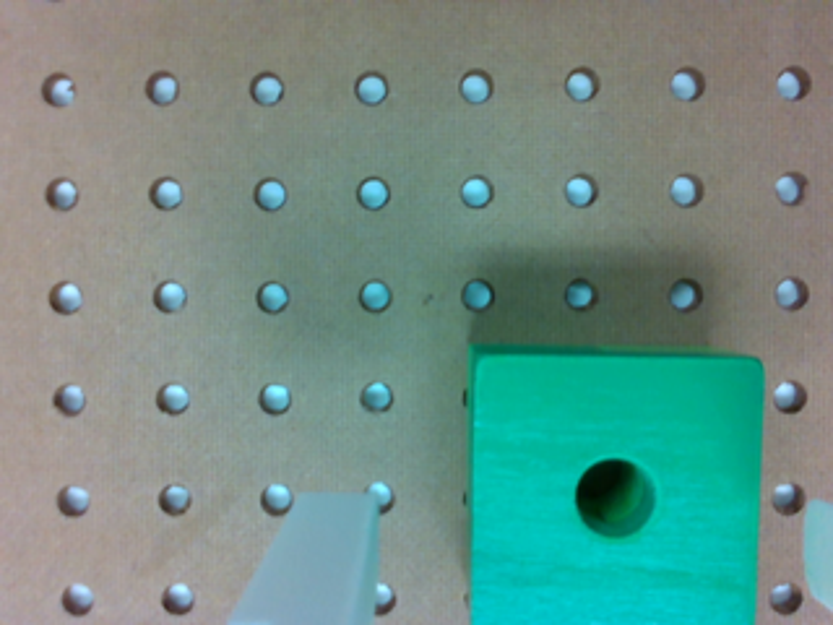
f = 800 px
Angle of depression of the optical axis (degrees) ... 87°
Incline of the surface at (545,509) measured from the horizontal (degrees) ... 0°
